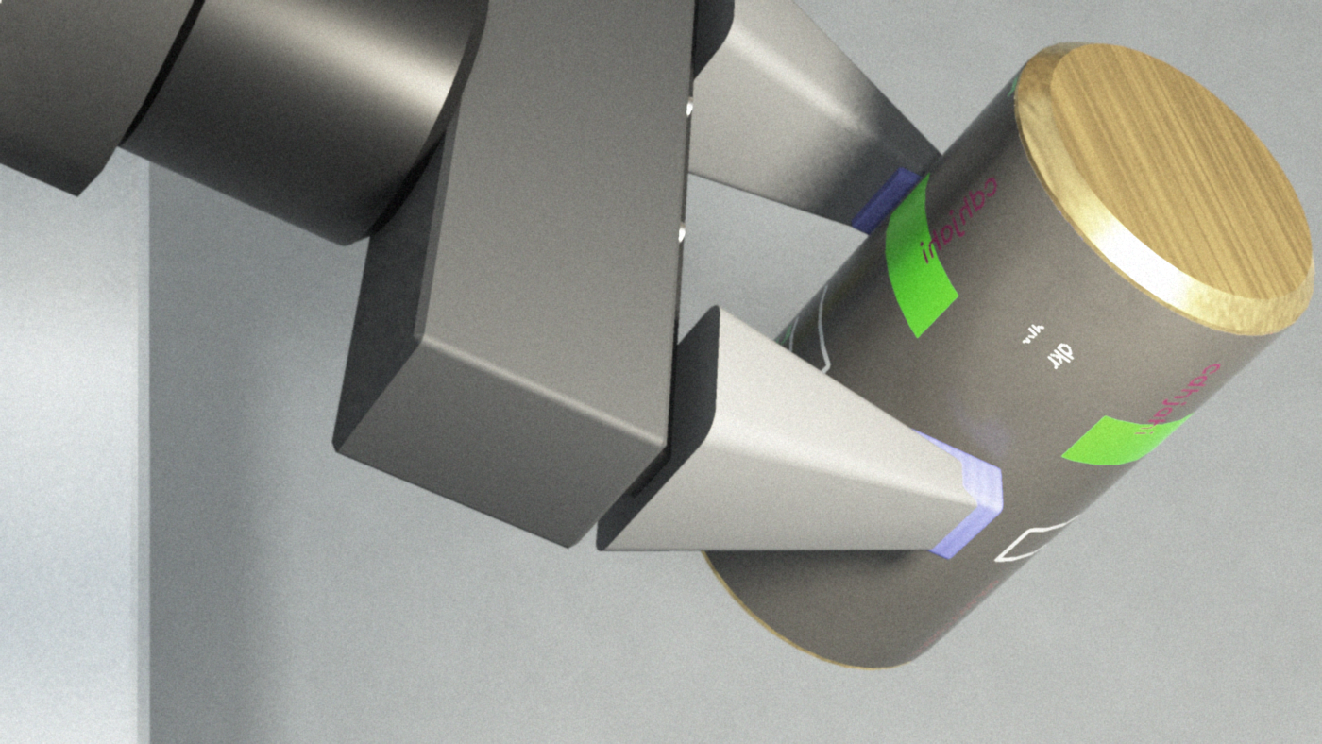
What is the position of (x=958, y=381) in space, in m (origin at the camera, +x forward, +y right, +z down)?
(0.461, 0.053, 0.002)

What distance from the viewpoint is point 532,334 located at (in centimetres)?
41.2

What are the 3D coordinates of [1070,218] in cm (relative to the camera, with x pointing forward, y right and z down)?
(43.8, 6.9, -2.6)

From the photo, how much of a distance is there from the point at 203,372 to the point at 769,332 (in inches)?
13.92

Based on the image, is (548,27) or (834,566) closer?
(548,27)

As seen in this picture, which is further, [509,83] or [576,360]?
[509,83]

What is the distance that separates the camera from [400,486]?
62.03 inches

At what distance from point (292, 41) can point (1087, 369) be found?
0.481 feet

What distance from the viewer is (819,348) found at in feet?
1.596

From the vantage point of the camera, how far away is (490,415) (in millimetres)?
410

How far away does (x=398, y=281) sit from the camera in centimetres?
42.1

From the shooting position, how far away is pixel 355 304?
1.640 meters

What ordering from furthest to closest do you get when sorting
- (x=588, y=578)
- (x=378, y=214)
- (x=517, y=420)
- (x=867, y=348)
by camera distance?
1. (x=588, y=578)
2. (x=867, y=348)
3. (x=378, y=214)
4. (x=517, y=420)

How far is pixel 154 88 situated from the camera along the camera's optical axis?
0.422 m

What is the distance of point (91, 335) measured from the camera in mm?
865

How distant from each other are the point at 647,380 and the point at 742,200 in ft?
4.174

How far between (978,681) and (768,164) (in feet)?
3.437

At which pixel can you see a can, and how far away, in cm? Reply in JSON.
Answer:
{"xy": [1039, 326], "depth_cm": 44.8}
